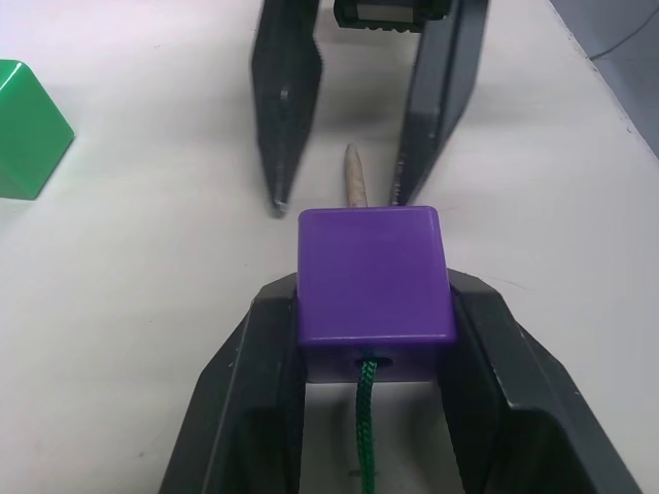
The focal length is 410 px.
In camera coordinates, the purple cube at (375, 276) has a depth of 7.6 centimeters.
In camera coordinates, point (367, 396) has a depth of 7.7 centimeters.
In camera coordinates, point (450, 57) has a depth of 9.8 centimeters.
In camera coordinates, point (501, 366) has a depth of 6.1 centimeters.
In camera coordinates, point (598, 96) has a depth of 14.3 centimeters.
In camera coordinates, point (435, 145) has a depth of 9.8 centimeters.
